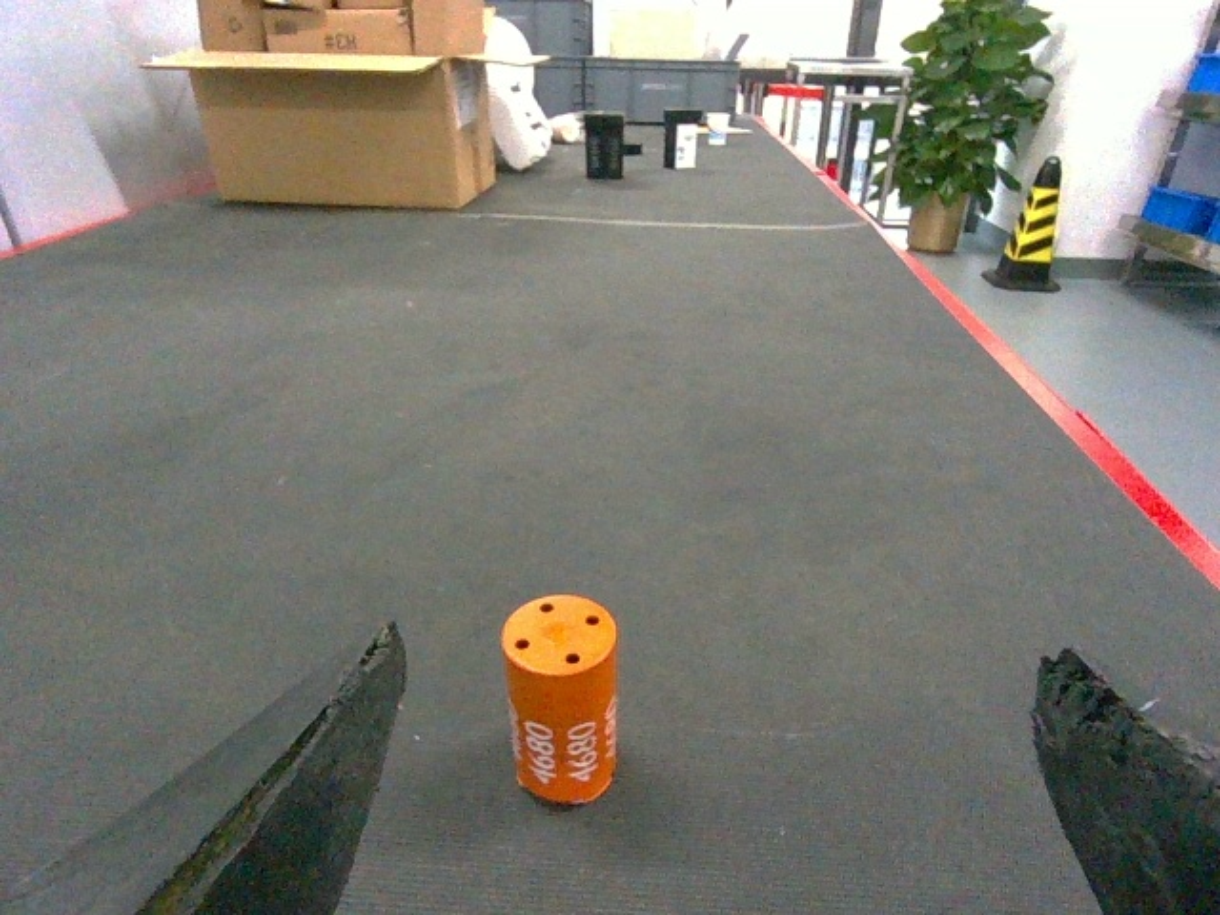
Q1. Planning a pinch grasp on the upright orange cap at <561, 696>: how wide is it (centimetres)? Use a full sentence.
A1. The upright orange cap at <561, 696> is roughly 4.3cm across.

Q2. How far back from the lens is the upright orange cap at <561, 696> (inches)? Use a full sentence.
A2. The z-distance from the camera to the upright orange cap at <561, 696> is 11.4in.

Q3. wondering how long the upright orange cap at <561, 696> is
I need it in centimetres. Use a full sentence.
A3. The real-world length of the upright orange cap at <561, 696> comes to approximately 8.9cm.

